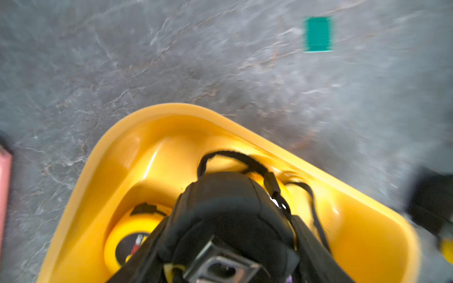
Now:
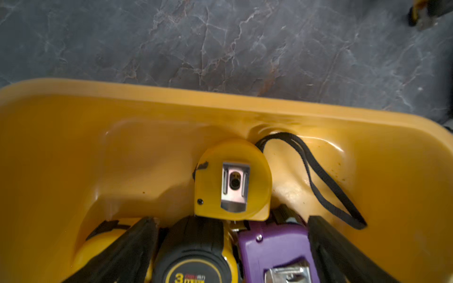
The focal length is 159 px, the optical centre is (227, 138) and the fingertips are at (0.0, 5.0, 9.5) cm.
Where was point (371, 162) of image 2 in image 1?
[354, 228]
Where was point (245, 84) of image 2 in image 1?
[290, 136]
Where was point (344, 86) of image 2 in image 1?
[351, 165]
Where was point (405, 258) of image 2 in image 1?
out of view
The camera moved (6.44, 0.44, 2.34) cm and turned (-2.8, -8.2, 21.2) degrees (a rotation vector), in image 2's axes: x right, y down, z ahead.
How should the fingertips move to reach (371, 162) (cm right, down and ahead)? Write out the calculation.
Match in image 1: (354, 228)
Lens distortion: small
Without the rotation = (354, 228) rotated by (2.8, 8.2, -21.2) degrees = (420, 168)
Shift in x = 420 − 371 = 49 px
Pixels from centre = 420 − 227 = 193 px
Depth = (focal length × move right − pixels from centre × move ahead) / shift = (159 × 6.44 − 193 × 2.34) / 49 = (1023.96 − 451.62) / 49 = 572.34 / 49 = 11.7 cm
Right of the camera = (x − centre x) × depth / focal length = (371 − 227) × 11.7 / 159 = 10.6 cm
Down from the camera = (y − centre y) × depth / focal length = (162 − 138) × 11.7 / 159 = 1.8 cm
From the fingertips = (right, down, depth) − fingertips = (10.6, 1.8, 11.7) − (0.0, 5.0, 9.5) = (10.6, -3.2, 2.2) cm
If I closed now, would that point be between the fingertips? no
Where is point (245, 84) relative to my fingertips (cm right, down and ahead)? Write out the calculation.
Match in image 1: (290, 136)
Lens distortion: small
Without the rotation = (290, 136) rotated by (2.8, 8.2, -21.2) degrees = (311, 99)
Shift in x = 311 − 245 = 66 px
Pixels from centre = 311 − 227 = 84 px
Depth = (focal length × move right − pixels from centre × move ahead) / shift = (159 × 6.44 − 84 × 2.34) / 66 = (1023.96 − 196.56) / 66 = 827.4 / 66 = 12.5 cm
Right of the camera ≈ 1.4 cm
Down from the camera ≈ -4.0 cm
From the fingertips = (right, down, depth) − fingertips = (1.4, -4.0, 12.5) − (0.0, 5.0, 9.5) = (1.4, -9.0, 3.0) cm
If I closed now, would that point be between the fingertips? no
